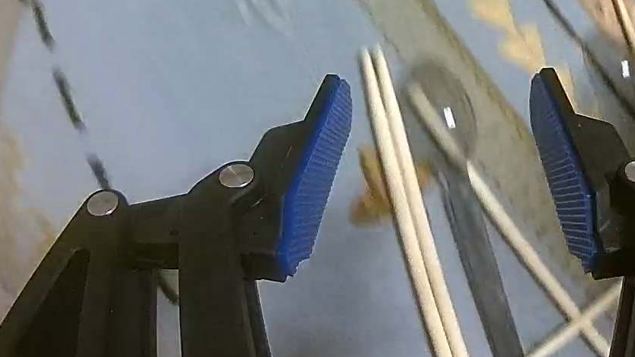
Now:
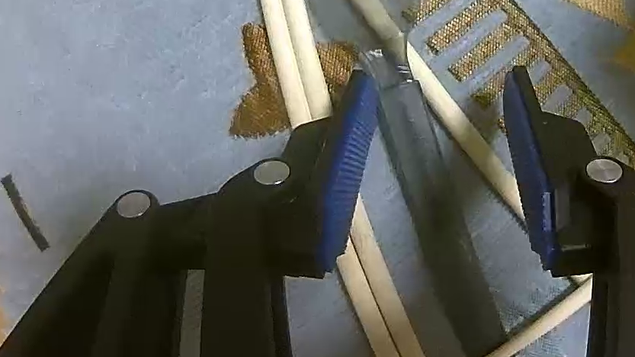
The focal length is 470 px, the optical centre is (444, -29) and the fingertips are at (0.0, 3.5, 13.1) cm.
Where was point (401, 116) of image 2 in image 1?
[465, 213]
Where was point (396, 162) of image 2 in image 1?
[460, 243]
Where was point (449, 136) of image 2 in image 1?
[493, 225]
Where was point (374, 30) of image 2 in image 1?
[447, 156]
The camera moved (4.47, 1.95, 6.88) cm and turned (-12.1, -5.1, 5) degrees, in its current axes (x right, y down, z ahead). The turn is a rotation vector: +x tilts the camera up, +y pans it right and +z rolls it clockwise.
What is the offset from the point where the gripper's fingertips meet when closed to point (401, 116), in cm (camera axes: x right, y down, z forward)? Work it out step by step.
In image 1: (465, 213)
Lens distortion: noticeable, but triangulation still works here
With the camera's turn undone = (465, 213) rotated by (12.1, 5.1, -5) degrees = (519, 96)
Parallax in x = 519 - 401 = 118 px
Pixels from centre = 519 - 444 = 75 px
Depth = (focal length × move right - pixels from centre × move ahead) / parallax = (470 × 4.47 - 75 × 6.88) / 118 = (2100.9 - 516) / 118 = 1584.9 / 118 = 13.4 cm
Right of the camera ≈ -1.3 cm
Down from the camera ≈ 4.3 cm
From the fingertips = (right, down, depth) - fingertips = (-1.3, 4.3, 13.4) - (0.0, 3.5, 13.1) = (-1.3, 0.8, 0.3) cm
Is that point where the fingertips would close? yes
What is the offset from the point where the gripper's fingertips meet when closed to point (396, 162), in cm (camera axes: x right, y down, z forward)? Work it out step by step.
In image 1: (460, 243)
Lens distortion: too large to triangulate
Depth ≈ 12.4 cm
Right of the camera ≈ -1.4 cm
Down from the camera ≈ 5.4 cm
From the fingertips = (right, down, depth) - fingertips = (-1.4, 5.4, 12.4) - (0.0, 3.5, 13.1) = (-1.4, 1.9, -0.7) cm
Is that point where the fingertips would close? maybe
